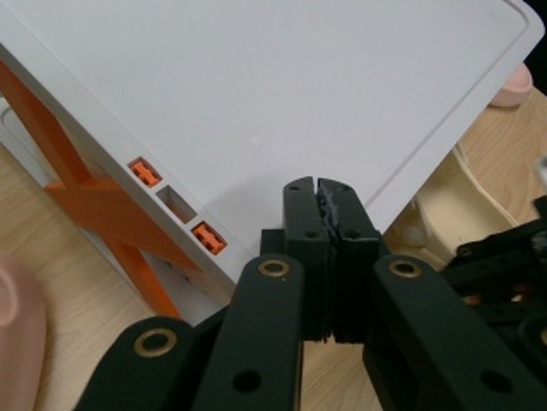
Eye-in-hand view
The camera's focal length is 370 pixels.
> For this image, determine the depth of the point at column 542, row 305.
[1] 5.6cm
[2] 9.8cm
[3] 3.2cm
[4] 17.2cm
[4]
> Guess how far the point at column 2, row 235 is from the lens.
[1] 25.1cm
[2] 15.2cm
[1]
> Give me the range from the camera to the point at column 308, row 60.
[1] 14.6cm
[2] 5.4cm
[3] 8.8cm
[1]
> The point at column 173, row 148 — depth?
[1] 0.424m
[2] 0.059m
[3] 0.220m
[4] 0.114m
[4]
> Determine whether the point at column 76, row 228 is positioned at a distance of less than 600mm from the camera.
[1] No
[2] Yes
[2]
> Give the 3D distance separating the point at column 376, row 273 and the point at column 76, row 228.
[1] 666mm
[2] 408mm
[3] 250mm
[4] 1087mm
[3]
